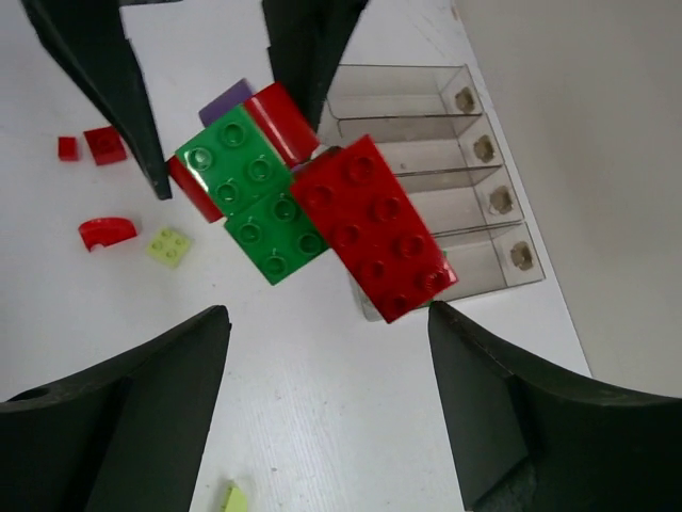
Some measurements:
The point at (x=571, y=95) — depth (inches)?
21.7 in

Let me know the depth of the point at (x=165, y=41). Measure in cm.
51.1 cm

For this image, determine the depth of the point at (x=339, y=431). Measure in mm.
448 mm

